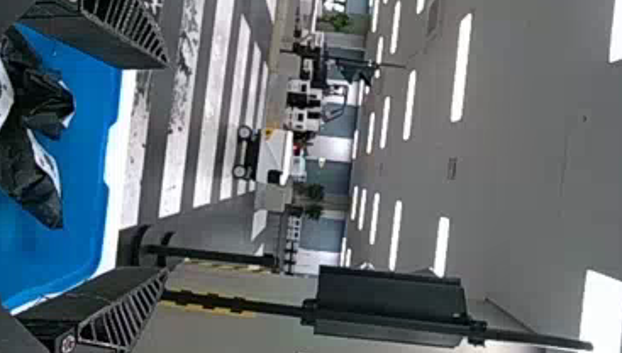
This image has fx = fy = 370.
- Which object, the surface at (x=224, y=94) or the surface at (x=265, y=260), has more distance to the camera? Reply in plain English.
- The surface at (x=224, y=94), I'd say.
- Guess how far the surface at (x=207, y=151) is from the lens. I need it in meters. No need to be exact. Reply in plain English.
- 3.6 m from the camera.
- Which is further off, the surface at (x=573, y=236) or the surface at (x=410, y=155)? Reply in plain English.
- The surface at (x=410, y=155) is the more distant one.
- What's the z-distance of the surface at (x=172, y=109) from the camera, in meters? No need to be exact. Reply in plain English.
- Its depth is about 2.6 m.
- How far would I have to move to get from the surface at (x=410, y=155) to the surface at (x=224, y=94) in a straight line, in meters? No need to be exact. Reply in plain English.
- Around 3.6 m.
